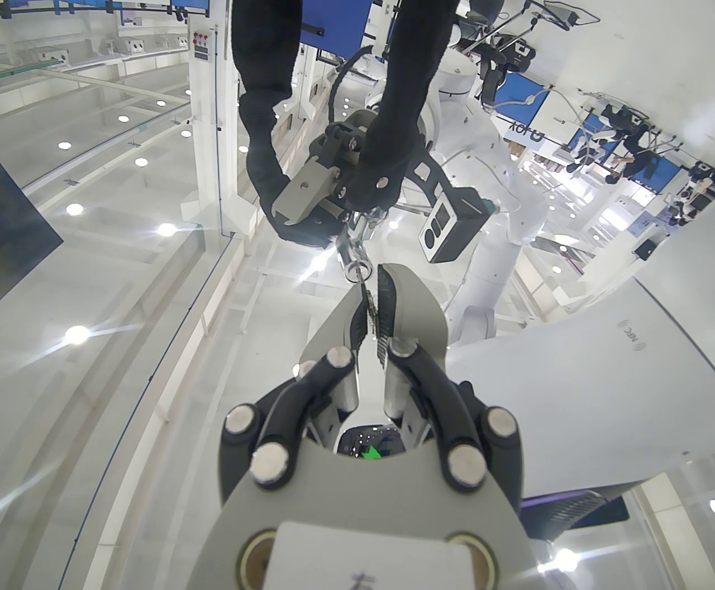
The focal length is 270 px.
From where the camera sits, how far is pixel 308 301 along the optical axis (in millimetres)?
4091

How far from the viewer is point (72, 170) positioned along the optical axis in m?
3.886

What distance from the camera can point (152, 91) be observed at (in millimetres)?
5135

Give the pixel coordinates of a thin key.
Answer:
[372, 310]

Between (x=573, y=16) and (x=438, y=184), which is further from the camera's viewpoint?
(x=573, y=16)

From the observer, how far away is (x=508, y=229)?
50.9cm

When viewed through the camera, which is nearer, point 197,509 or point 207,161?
point 197,509

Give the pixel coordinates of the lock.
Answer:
[358, 271]

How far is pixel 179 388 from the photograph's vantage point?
3.259 m

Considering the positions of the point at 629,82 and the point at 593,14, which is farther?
the point at 629,82

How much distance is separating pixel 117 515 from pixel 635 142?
7.131 metres

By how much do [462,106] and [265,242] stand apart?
465.4 cm

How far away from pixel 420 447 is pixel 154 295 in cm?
463.7

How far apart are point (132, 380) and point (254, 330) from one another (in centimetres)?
155.7

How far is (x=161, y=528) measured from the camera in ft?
7.993

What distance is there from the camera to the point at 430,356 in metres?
0.086

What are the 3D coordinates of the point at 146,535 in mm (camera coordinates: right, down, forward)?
(-2149, 2549, 2387)

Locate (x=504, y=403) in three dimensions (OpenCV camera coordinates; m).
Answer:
(0.213, 0.176, 0.383)

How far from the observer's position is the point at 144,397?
2968 mm
